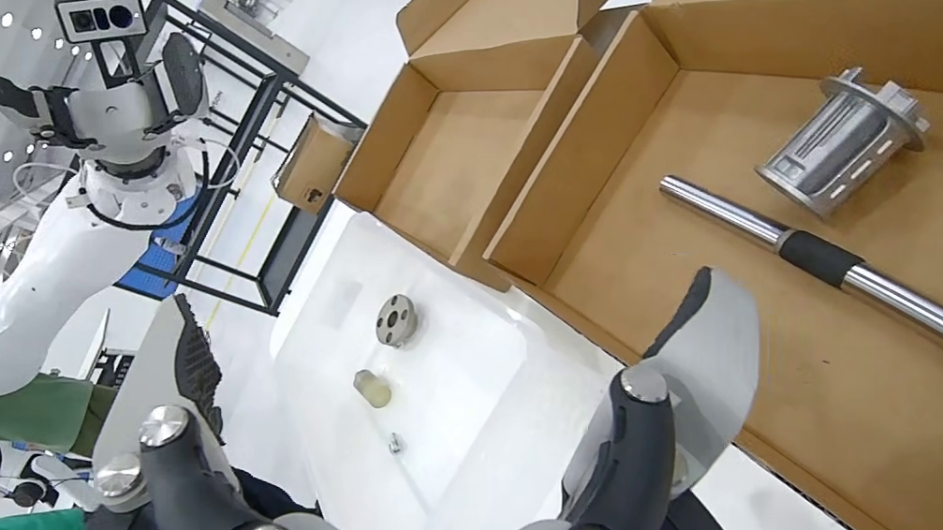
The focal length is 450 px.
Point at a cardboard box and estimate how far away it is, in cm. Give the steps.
Location: (316, 161)
Edge pixels: (292, 203), (336, 123)
Span in the image = √((336 - 292)² + (203 - 123)²) = 91 px
Physical span ≈ 30.2 cm
Distance from the camera = focal length × physical span / span in the image = 450 × 30.2 / 91 = 149.3 cm
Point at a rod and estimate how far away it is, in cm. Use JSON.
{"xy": [811, 254], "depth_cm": 21.3}
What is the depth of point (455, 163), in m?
0.532
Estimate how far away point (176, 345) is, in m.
0.100
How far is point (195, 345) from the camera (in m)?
0.110
